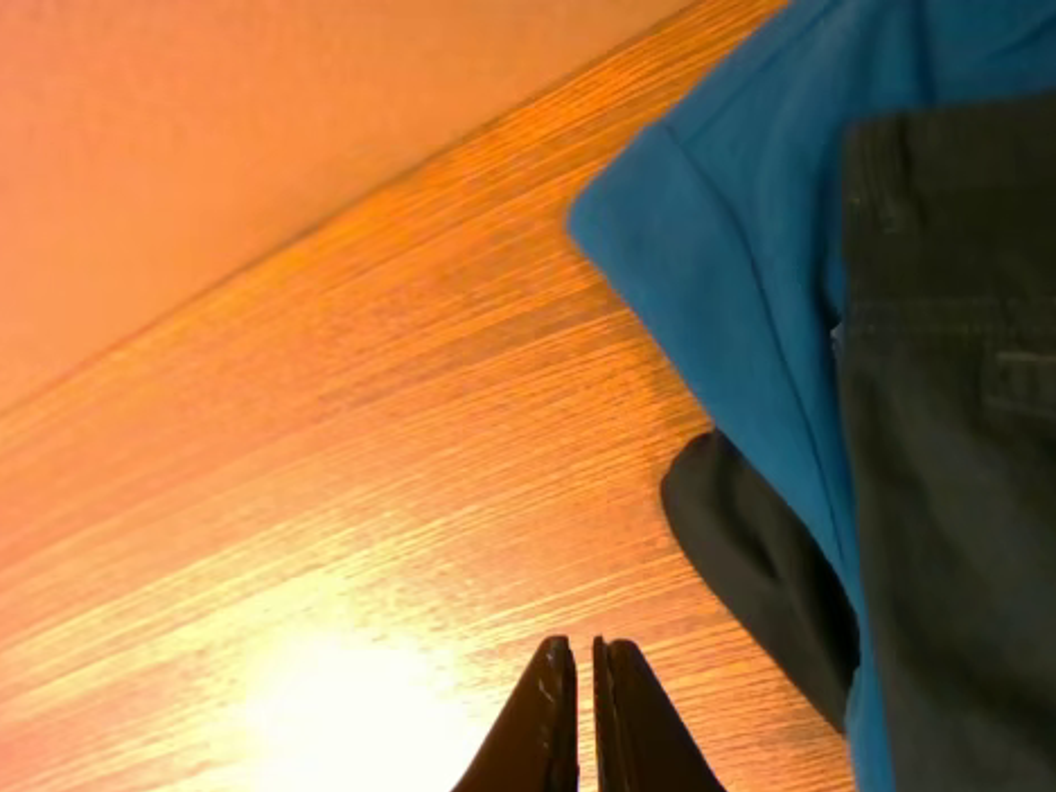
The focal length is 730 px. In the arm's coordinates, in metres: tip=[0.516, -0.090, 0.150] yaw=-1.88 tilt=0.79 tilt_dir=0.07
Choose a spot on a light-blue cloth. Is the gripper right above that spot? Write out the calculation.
Light-blue cloth: pixel (705, 217)
Going straight down, the gripper lands at: (769, 643)
Offset right in the picture: about -0.011 m
Offset up in the picture: about 0.145 m
Picture right, in the arm's axes = (cos(yaw), sin(yaw)) = (cos(-1.88), sin(-1.88)) = (-0.304, -0.953)
Picture up, in the arm's axes = (-sin(yaw), cos(yaw)) = (0.953, -0.304)
Move = offset right * picture right + offset up * picture up = -0.011 * (-0.304, -0.953) + 0.145 * (0.953, -0.304) = (0.142, -0.034) m
Goal = tip + move = (0.516, -0.090) + (0.142, -0.034) = (0.658, -0.124) m
Distance to move = sqrt(0.142^2 + (-0.034)^2) = 0.146 m
Lined up (within 0.02 m)? 0.146 >= 0.02, so no
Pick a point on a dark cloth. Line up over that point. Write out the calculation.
Dark cloth: pixel (754, 553)
Going straight down, the gripper lands at: (769, 643)
Offset right in the picture: about 0.000 m
Offset up in the picture: about 0.027 m
Picture right, in the arm's axes = (cos(yaw), sin(yaw)) = (cos(-1.88), sin(-1.88)) = (-0.304, -0.953)
Picture up, in the arm's axes = (-sin(yaw), cos(yaw)) = (0.953, -0.304)
Move = offset right * picture right + offset up * picture up = 0.000 * (-0.304, -0.953) + 0.027 * (0.953, -0.304) = (0.026, -0.008) m
Goal = tip + move = (0.516, -0.090) + (0.026, -0.008) = (0.542, -0.098) m
Distance to move = sqrt(0.026^2 + (-0.008)^2) = 0.027 m
Lined up before the move (within 0.02 m)? 0.027 >= 0.02, so no
